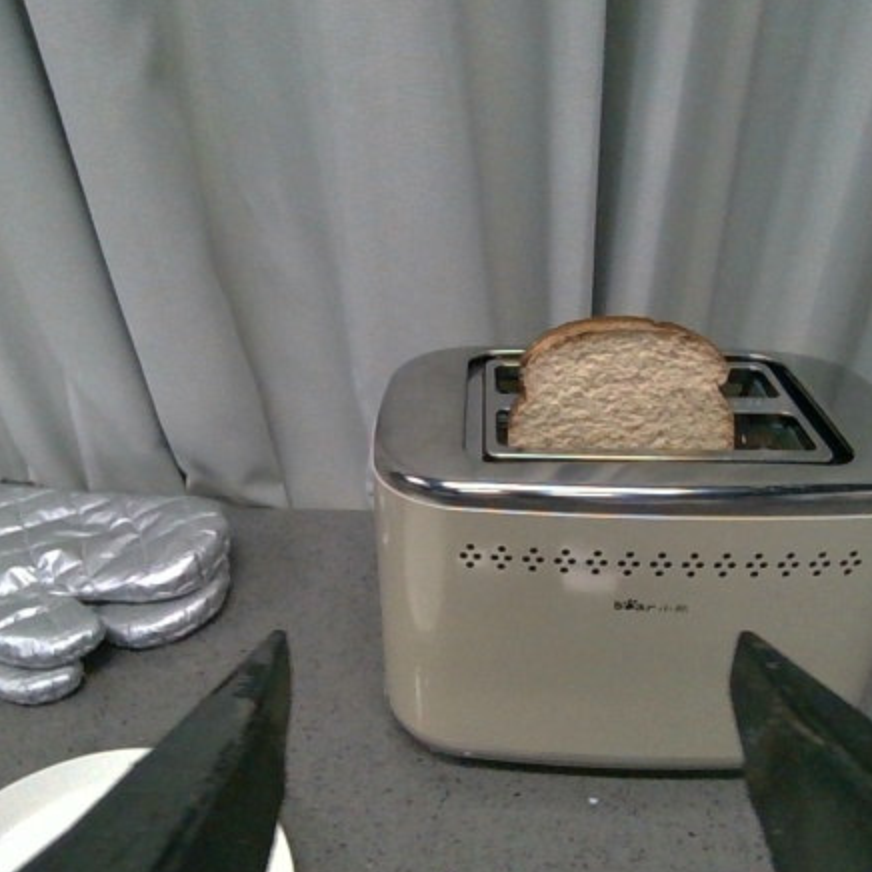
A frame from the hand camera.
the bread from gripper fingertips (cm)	27
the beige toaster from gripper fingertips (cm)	26
